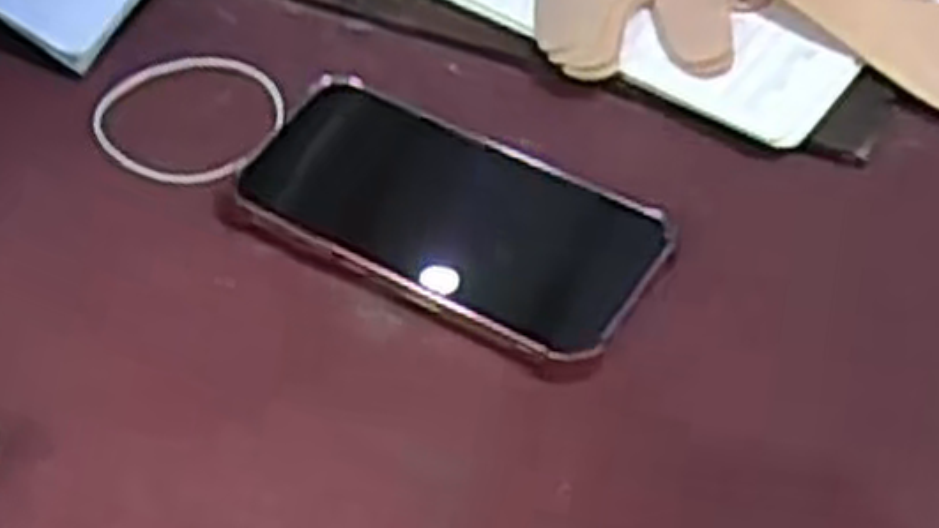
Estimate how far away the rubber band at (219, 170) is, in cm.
53.5
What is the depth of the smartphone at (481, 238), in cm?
49.2
